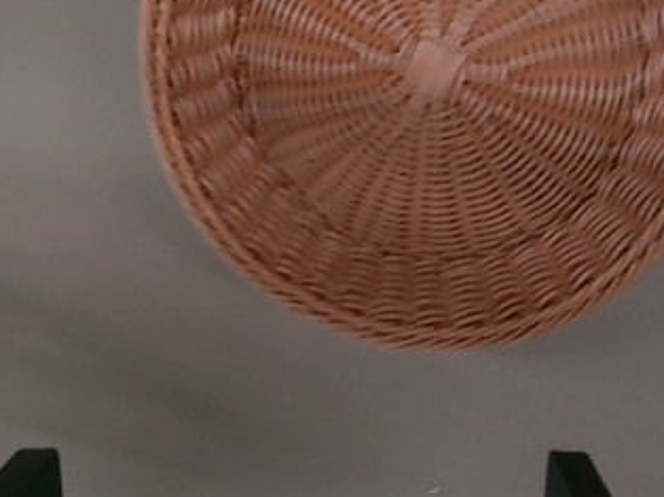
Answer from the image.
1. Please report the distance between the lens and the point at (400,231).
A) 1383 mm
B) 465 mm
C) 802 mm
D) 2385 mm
B) 465 mm
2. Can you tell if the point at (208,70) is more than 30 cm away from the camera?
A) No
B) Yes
B) Yes
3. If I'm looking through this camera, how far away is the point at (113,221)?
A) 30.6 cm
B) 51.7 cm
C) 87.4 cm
B) 51.7 cm
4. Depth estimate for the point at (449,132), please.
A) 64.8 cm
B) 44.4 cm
B) 44.4 cm
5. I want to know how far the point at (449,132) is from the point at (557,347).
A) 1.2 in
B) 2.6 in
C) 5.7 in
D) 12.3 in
C) 5.7 in
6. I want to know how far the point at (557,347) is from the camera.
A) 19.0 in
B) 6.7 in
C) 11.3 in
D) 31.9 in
A) 19.0 in
